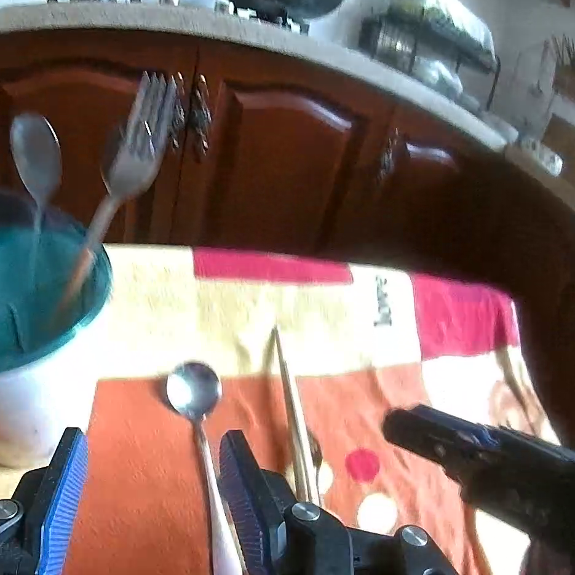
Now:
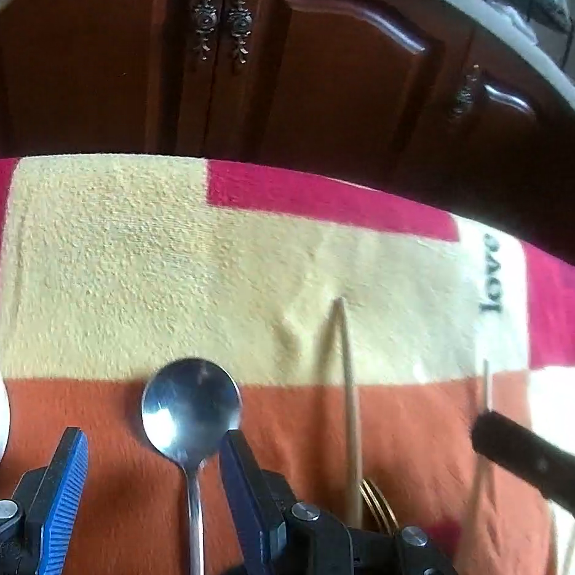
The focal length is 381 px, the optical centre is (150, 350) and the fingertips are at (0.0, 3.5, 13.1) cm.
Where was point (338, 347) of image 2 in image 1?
[276, 354]
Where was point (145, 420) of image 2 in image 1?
[169, 395]
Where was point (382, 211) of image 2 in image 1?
[298, 273]
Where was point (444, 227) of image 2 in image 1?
[342, 276]
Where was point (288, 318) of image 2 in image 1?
[242, 340]
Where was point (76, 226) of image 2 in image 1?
[121, 293]
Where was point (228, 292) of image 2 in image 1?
[207, 325]
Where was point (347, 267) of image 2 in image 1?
[277, 307]
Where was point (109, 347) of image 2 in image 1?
[142, 358]
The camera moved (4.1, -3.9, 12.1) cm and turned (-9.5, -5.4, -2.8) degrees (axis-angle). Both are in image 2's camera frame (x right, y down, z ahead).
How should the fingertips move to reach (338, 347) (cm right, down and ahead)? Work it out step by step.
Same point in image 1: (276, 354)
Lens distortion: large, but it mostly cancels out here
Corrected for the turn = (276, 354) rotated by (9.5, 5.4, 2.8) degrees = (320, 297)
Shift in y = 297 - 347 = -50 px
Pixels from centre = 297 - 350 = -53 px
Depth = (focal length · move down - pixels from centre · move ahead) / shift = (381 · (-3.9) - (-53) · 12.1) / (-50) = (-1485.9 - (-641.3)) / (-50) = -844.6 / (-50) = 16.9 cm
Right of the camera ≈ 9.1 cm
Down from the camera ≈ -0.1 cm
From the fingertips = (right, down, depth) - fingertips = (9.1, -0.1, 16.9) - (0.0, 3.5, 13.1) = (9.1, -3.6, 3.8) cm
If I closed now, would that point be between the fingertips? no
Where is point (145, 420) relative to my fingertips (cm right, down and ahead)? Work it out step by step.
Same point in image 1: (169, 395)
Lens distortion: small
Corrected for the turn = (169, 395) rotated by (9.5, 5.4, 2.8) degrees = (204, 333)
Shift in y = 333 - 420 = -87 px
Pixels from centre = 333 - 350 = -17 px
Depth = (focal length · move down - pixels from centre · move ahead) / shift = (381 · (-3.9) - (-17) · 12.1) / (-87) = (-1485.9 - (-205.7)) / (-87) = -1280.2 / (-87) = 14.7 cm
Right of the camera = (x - centre x) · depth / focal length = (145 - 150) · 14.7 / 381 = -0.2 cm
Down from the camera = (y - centre y) · depth / focal length = (420 - 350) · 14.7 / 381 = 2.7 cm
From the fingertips = (right, down, depth) - fingertips = (-0.2, 2.7, 14.7) - (0.0, 3.5, 13.1) = (-0.2, -0.8, 1.6) cm
If I closed now, would that point be between the fingertips? no
